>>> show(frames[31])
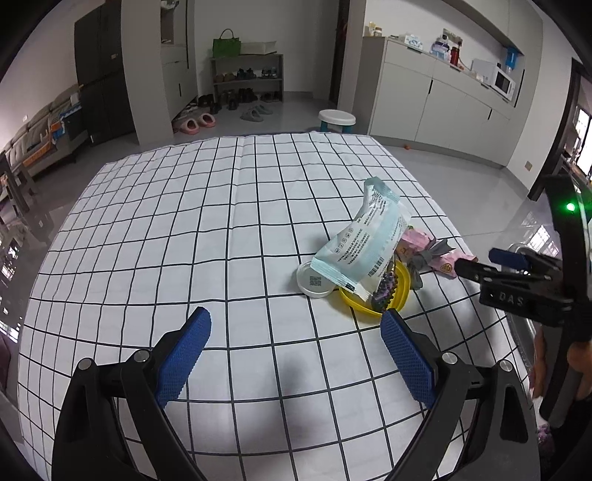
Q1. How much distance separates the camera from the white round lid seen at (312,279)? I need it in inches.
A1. about 8.5 in

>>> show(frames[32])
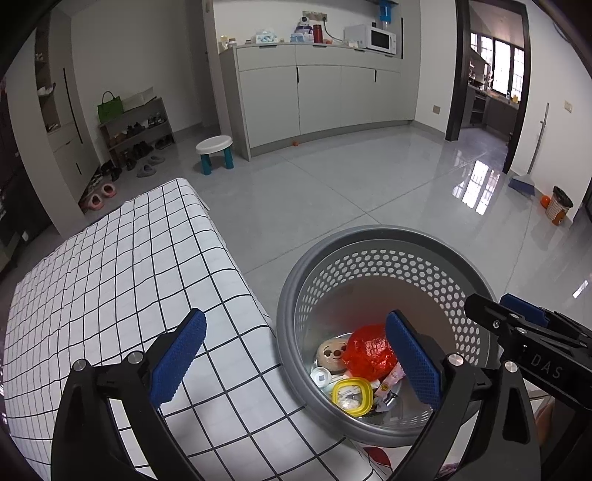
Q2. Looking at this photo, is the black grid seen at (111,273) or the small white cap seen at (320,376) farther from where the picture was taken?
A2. the small white cap

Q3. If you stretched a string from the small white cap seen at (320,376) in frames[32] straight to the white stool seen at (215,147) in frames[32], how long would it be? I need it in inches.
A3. about 54.4 in

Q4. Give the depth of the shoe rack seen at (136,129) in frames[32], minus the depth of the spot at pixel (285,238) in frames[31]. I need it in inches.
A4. 59.8 in

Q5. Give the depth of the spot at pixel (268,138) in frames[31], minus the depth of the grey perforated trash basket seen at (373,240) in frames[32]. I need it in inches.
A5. 5.4 in

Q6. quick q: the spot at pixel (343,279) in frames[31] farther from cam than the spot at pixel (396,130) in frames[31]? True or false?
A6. false

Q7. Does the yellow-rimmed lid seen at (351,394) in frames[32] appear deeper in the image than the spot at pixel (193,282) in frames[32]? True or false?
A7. true

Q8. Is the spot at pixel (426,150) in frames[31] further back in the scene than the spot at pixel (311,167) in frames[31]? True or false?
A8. true

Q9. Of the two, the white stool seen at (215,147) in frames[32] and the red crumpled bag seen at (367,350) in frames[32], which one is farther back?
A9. the white stool

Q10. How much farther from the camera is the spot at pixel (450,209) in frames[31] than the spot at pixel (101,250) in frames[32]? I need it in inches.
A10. 29.2 in

